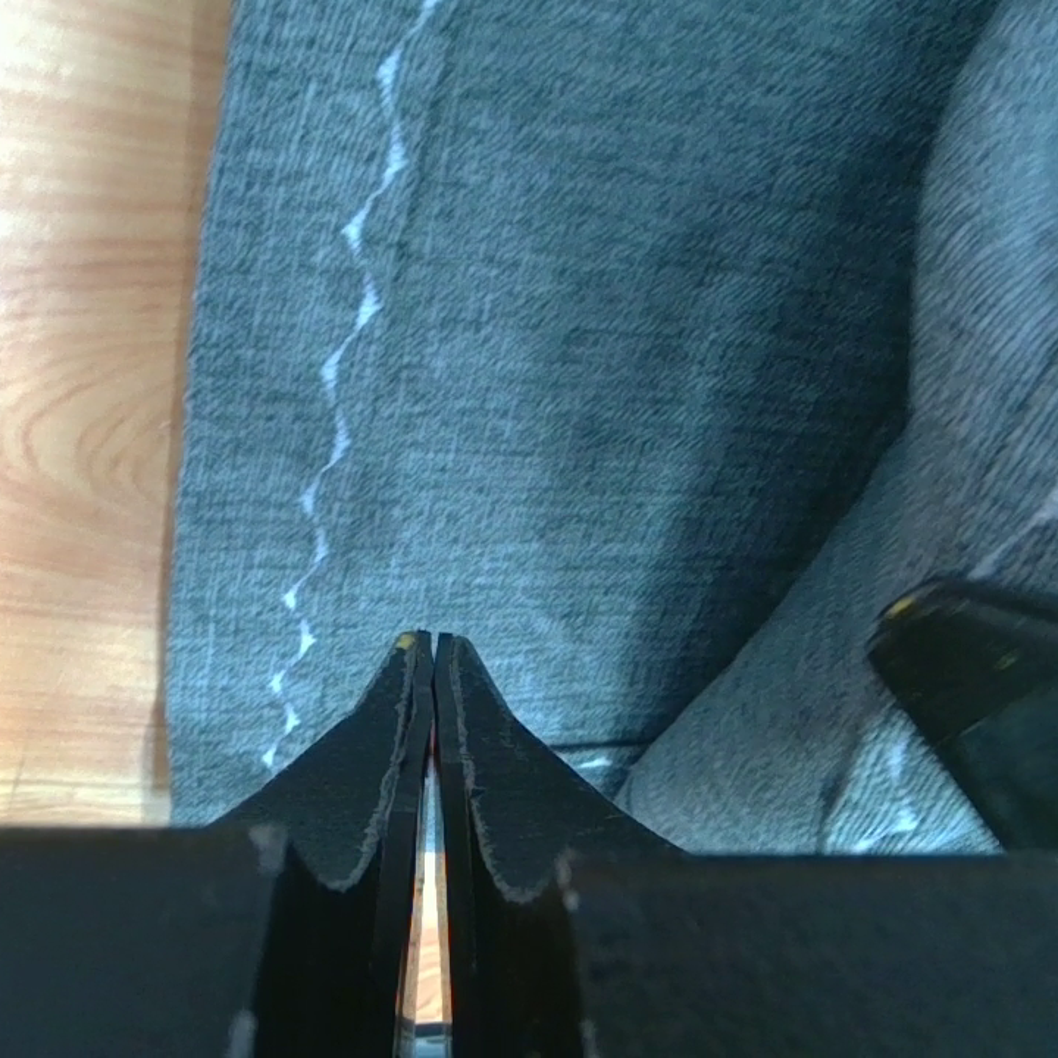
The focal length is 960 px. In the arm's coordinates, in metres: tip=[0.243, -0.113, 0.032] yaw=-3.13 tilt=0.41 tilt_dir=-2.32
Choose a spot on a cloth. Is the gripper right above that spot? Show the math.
Cloth: pixel (565, 215)
Going straight down, the gripper lands at: (395, 572)
Offset right in the picture ~ 0.026 m
Offset up in the picture ~ 0.061 m
Picture right, in the arm's axes = (cos(yaw), sin(yaw)) = (cos(-3.13), sin(-3.13)) = (-1.000, -0.012)
Picture up, in the arm's axes = (-sin(yaw), cos(yaw)) = (0.012, -1.000)
Move = offset right * picture right + offset up * picture up = 0.026 * (-1.000, -0.012) + 0.061 * (0.012, -1.000) = (-0.025, -0.061) m
Target = tip + move = (0.243, -0.113) + (-0.025, -0.061) = (0.218, -0.174) m
Distance to move = sqrt((-0.025)**2 + (-0.061)**2) = 0.066 m
Lined up (within 0.02 m)? 0.066 >= 0.02, so no
